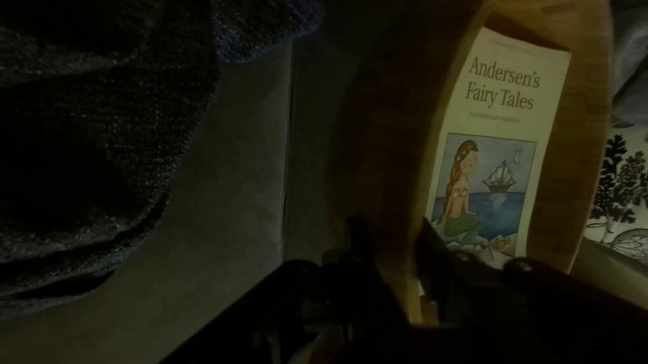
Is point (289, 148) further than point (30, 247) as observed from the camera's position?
Yes

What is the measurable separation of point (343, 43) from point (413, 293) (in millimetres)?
318

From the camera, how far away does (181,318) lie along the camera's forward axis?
0.375 m

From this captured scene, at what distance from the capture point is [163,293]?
345 mm

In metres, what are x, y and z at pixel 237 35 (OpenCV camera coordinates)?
(-0.059, -0.098, 0.246)

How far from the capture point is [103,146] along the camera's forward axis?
190mm

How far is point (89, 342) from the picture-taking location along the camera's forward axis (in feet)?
1.050

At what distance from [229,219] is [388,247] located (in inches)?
10.20

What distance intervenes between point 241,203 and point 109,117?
0.182m

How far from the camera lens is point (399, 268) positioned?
0.116 metres

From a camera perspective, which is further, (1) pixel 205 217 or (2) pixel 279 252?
(2) pixel 279 252

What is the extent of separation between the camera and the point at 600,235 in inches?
27.81

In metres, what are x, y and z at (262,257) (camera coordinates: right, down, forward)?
(-0.072, 0.083, 0.416)

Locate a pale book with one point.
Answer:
(498, 119)

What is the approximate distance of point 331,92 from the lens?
0.385 metres

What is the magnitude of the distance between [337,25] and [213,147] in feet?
0.546

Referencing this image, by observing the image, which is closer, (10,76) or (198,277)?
(10,76)

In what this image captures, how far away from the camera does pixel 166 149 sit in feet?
0.705
